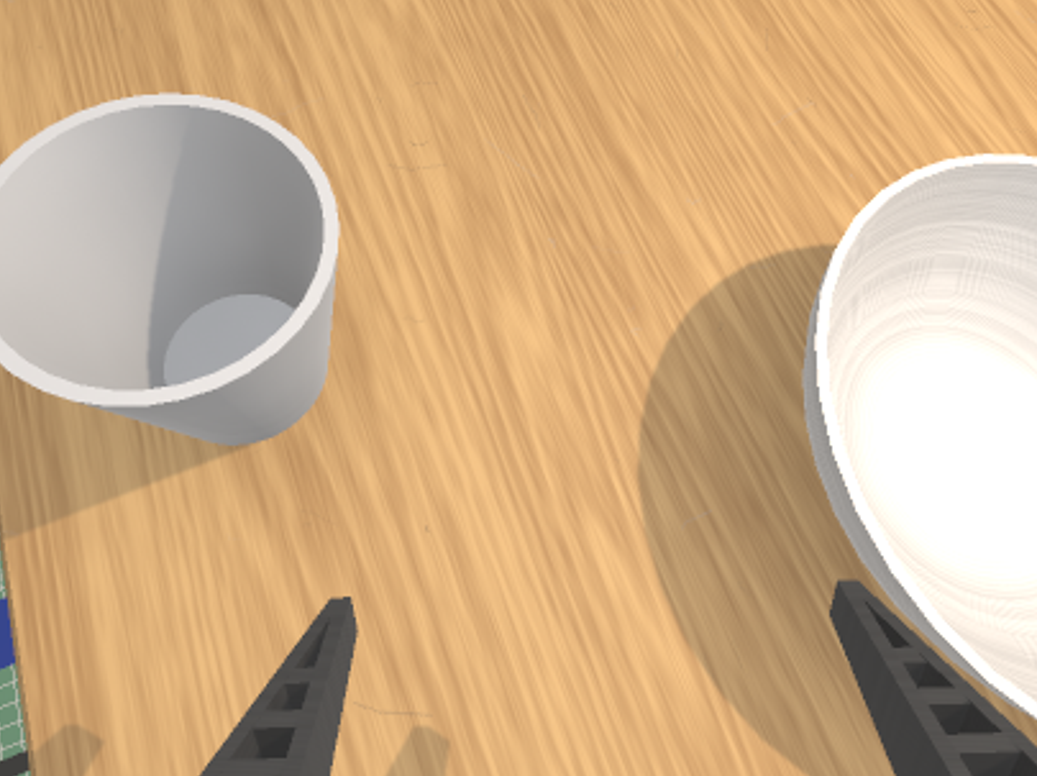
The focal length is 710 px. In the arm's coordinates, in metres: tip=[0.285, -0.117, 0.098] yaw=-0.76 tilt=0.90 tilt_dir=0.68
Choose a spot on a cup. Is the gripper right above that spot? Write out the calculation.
Cup: at (160, 267)
Where the gripper would land if lowered vertically: (517, 608)
Error right in the image ≈ -0.100 m
Error up in the image ≈ 0.087 m
Image right, in the arm's axes = (cos(yaw), sin(yaw)) = (cos(-0.76), sin(-0.76)) = (0.725, -0.689)
Image up, in the arm's axes = (-sin(yaw), cos(yaw)) = (0.689, 0.725)
Move = error right * image right + error up * image up = -0.100 * (0.725, -0.689) + 0.087 * (0.689, 0.725) = (-0.013, 0.132) m
Goal = tip + move = (0.285, -0.117) + (-0.013, 0.132) = (0.272, 0.015) m
Length of the move = sqrt((-0.013)^2 + 0.132^2) = 0.133 m
Lined up (within 0.02 m)? 0.133 >= 0.02, so no
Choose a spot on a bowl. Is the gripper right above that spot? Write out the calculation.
Bowl: at (1017, 436)
Where the gripper would land if lowered vertically: (517, 608)
Error right in the image ≈ 0.172 m
Error up in the image ≈ 0.048 m
Image right, in the arm's axes = (cos(yaw), sin(yaw)) = (cos(-0.76), sin(-0.76)) = (0.725, -0.689)
Image up, in the arm's axes = (-sin(yaw), cos(yaw)) = (0.689, 0.725)
Move = error right * image right + error up * image up = 0.172 * (0.725, -0.689) + 0.048 * (0.689, 0.725) = (0.158, -0.084) m
Goal = tip + move = (0.285, -0.117) + (0.158, -0.084) = (0.443, -0.201) m
Length of the move = sqrt(0.158^2 + (-0.084)^2) = 0.179 m
Lined up (within 0.02 m)? 0.179 >= 0.02, so no
